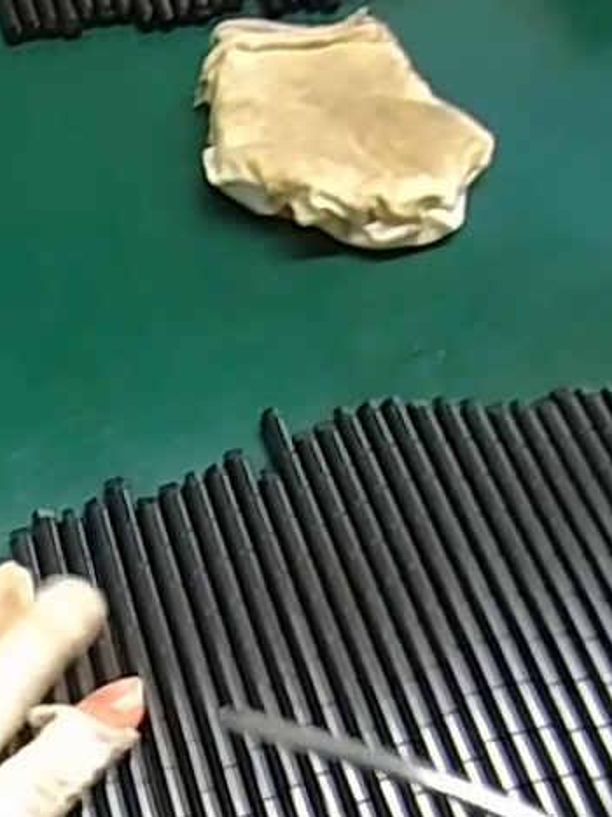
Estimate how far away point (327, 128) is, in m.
0.388
